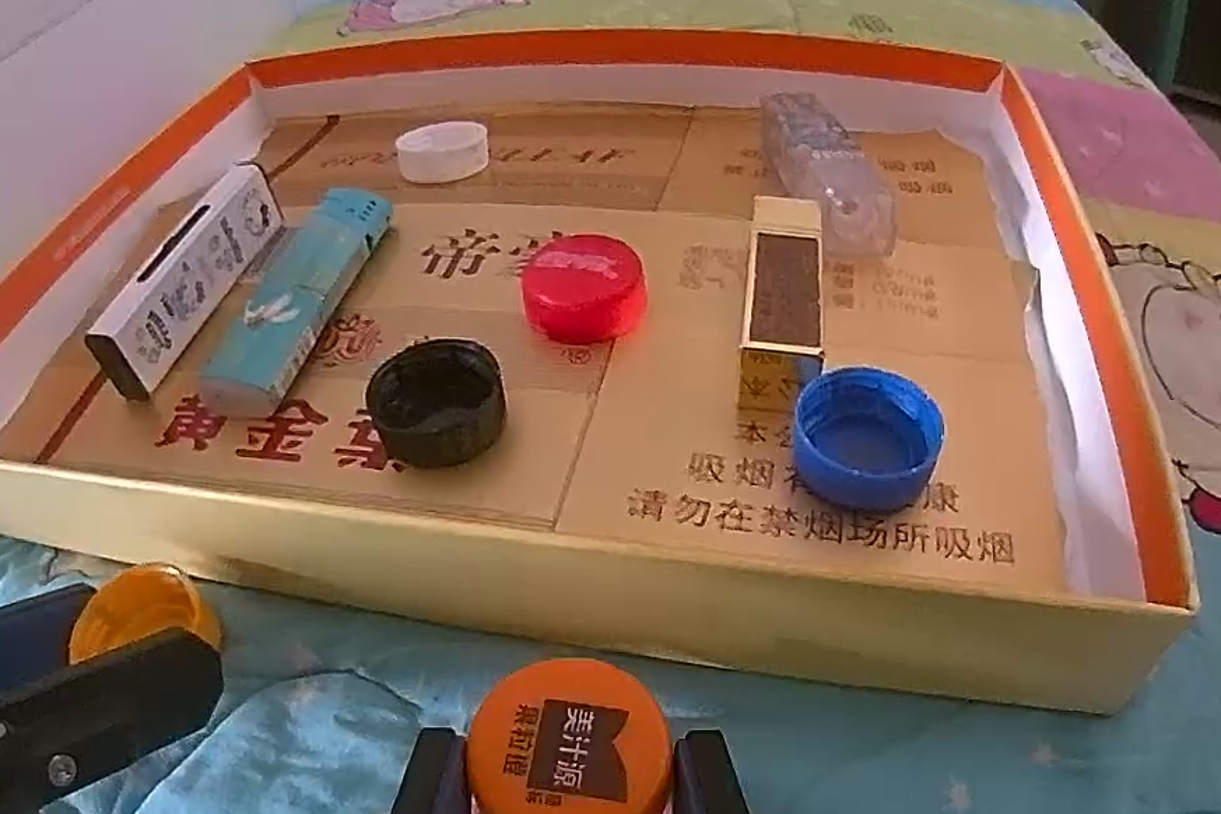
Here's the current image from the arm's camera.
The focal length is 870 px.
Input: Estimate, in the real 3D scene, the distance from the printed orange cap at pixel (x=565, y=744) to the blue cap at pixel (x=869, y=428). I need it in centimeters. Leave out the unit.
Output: 9.9
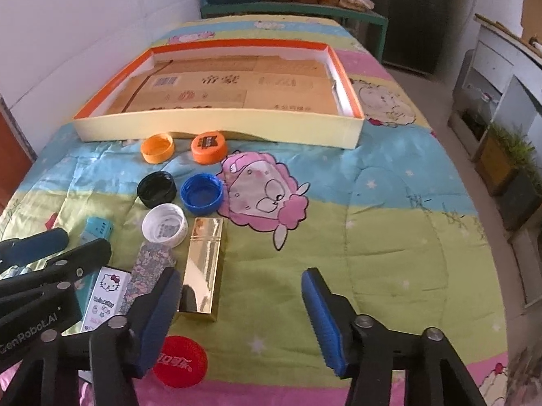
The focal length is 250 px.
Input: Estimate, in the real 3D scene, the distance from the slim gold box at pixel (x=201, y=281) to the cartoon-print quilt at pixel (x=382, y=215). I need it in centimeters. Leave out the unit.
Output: 13.5
